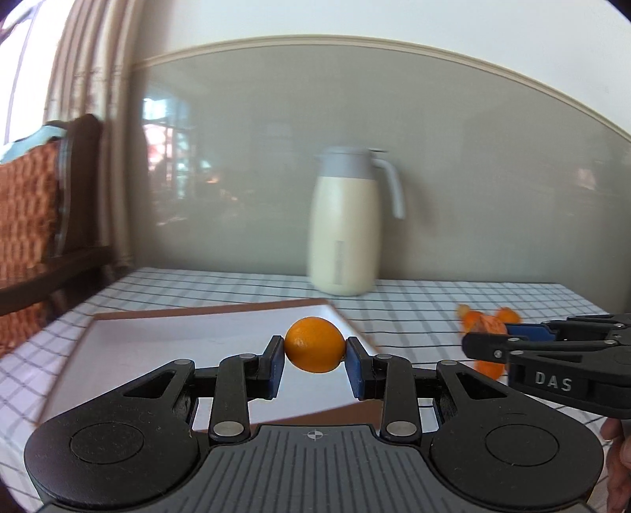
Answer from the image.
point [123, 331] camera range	32.2 centimetres.
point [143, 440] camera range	5.0 centimetres.
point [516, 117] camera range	54.4 centimetres.
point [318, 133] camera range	59.2 centimetres.
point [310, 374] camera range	32.2 centimetres.
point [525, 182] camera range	59.0 centimetres.
